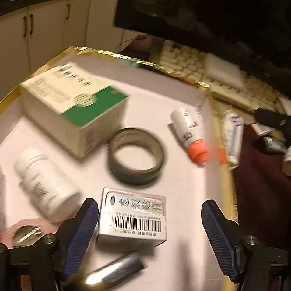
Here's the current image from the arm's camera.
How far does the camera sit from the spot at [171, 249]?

13.9 centimetres.

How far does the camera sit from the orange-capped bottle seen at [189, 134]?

21.3 centimetres.

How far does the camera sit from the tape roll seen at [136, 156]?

19.4 centimetres.

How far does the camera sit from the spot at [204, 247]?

14.4 centimetres.

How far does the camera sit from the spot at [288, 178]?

24.4 centimetres.

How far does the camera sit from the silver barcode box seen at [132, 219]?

11.5 centimetres.

